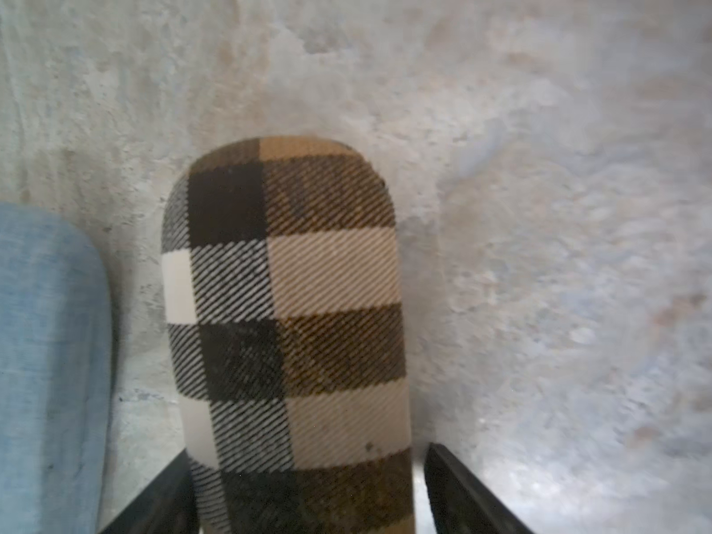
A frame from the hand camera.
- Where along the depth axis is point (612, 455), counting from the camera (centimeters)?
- 9.4 cm from the camera.
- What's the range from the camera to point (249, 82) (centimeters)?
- Around 9.4 cm.
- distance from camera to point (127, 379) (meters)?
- Approximately 0.109 m.
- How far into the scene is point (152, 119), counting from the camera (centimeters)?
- Around 9.9 cm.
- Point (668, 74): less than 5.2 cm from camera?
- no
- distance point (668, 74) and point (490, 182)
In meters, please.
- ~0.044 m
